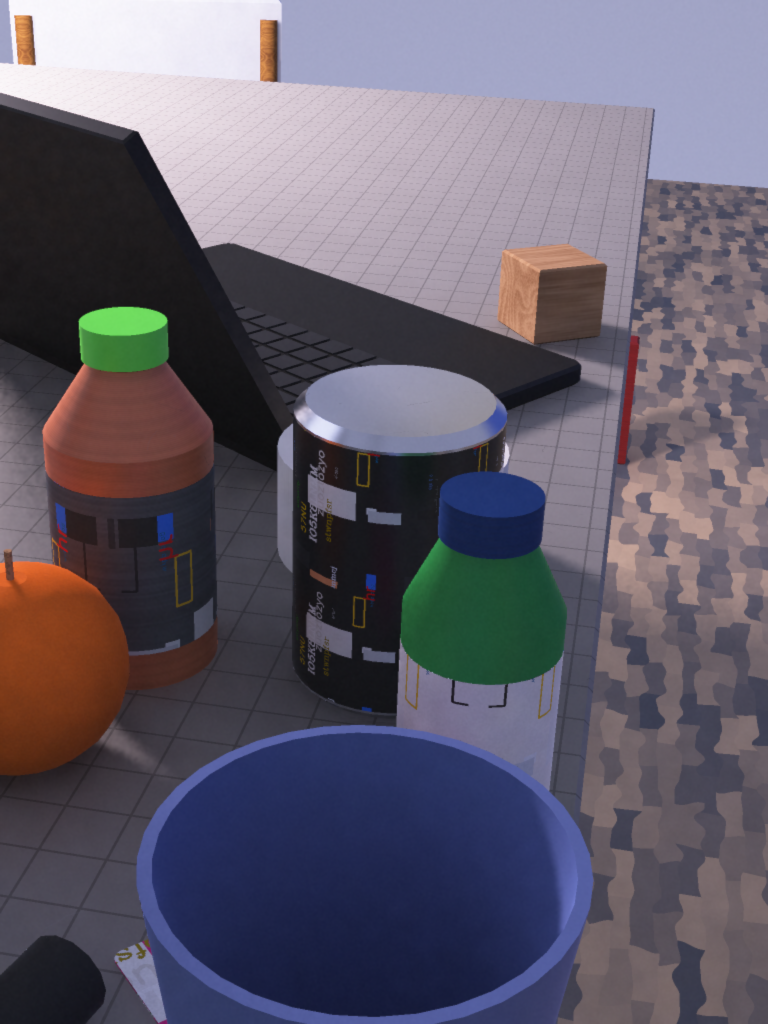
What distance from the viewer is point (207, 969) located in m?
0.257

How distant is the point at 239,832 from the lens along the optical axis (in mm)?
319

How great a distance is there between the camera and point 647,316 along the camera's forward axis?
11.793 feet

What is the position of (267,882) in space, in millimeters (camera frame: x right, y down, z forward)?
(-27, 85, 328)

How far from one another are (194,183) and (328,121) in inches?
11.47

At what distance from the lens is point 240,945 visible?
0.327 meters

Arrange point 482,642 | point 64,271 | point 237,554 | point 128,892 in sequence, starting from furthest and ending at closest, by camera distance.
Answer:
1. point 64,271
2. point 237,554
3. point 128,892
4. point 482,642

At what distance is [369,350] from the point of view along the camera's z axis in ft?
2.694

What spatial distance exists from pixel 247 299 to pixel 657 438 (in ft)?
6.911

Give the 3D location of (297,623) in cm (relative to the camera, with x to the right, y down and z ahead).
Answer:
(-3.1, 4.0, 52.0)

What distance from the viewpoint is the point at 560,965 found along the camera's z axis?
26.4cm

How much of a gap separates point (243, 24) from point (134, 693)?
194.4 cm

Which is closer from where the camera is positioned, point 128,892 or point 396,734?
point 396,734

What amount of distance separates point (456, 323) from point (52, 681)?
1.566 ft

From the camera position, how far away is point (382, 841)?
0.332 metres

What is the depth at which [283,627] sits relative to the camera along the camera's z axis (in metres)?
0.569

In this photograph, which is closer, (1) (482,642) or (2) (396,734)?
(2) (396,734)

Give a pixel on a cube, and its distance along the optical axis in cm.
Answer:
[551, 293], 86.2 cm
